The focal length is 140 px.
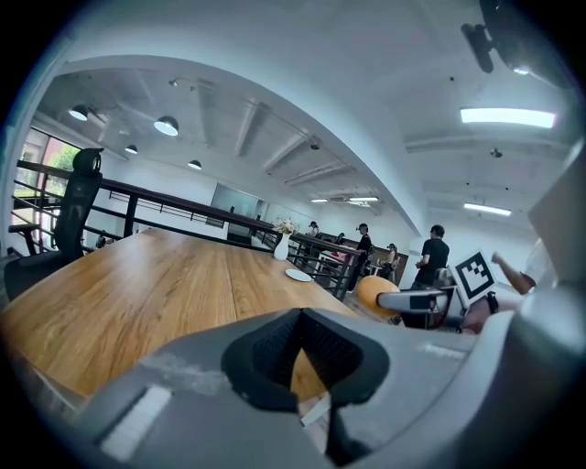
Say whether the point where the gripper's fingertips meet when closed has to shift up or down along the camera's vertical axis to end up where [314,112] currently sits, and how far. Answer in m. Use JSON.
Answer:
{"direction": "up", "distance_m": 1.338}

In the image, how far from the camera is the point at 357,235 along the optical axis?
17.068 ft

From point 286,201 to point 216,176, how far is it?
319.9 centimetres

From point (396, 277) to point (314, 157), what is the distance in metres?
4.853

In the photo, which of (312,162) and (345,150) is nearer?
(345,150)

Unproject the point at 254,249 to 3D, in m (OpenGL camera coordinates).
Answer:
(-0.361, -0.113, -1.175)

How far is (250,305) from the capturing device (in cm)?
38.3

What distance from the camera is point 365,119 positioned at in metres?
1.551

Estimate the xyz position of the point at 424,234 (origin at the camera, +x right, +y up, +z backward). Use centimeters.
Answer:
(415.6, 8.8, -351.1)

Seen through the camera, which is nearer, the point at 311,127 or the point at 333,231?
the point at 311,127

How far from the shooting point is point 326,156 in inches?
149.64

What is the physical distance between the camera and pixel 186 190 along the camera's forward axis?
178.56 inches

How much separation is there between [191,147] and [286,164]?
403.6 centimetres

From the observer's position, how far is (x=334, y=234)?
19.011ft

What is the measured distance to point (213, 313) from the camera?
288mm

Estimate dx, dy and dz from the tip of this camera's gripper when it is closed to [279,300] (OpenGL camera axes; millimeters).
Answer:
(-64, -176, -355)

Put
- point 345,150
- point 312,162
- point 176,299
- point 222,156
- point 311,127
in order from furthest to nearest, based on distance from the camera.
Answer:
point 222,156
point 312,162
point 345,150
point 311,127
point 176,299

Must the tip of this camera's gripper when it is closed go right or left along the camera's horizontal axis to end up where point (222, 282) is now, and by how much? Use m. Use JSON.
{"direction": "left", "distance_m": 0.270}

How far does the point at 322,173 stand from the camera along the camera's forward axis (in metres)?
4.443

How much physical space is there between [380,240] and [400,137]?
352.7 centimetres

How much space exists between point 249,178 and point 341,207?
14.078 feet

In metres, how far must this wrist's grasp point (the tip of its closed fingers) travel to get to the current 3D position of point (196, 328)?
0.282

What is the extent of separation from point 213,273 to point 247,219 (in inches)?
27.08

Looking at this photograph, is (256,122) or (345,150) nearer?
(345,150)

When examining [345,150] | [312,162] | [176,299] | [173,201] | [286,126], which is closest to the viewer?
[176,299]

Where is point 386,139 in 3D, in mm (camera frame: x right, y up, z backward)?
(1591, 1695, -1858)

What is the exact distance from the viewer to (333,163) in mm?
3972
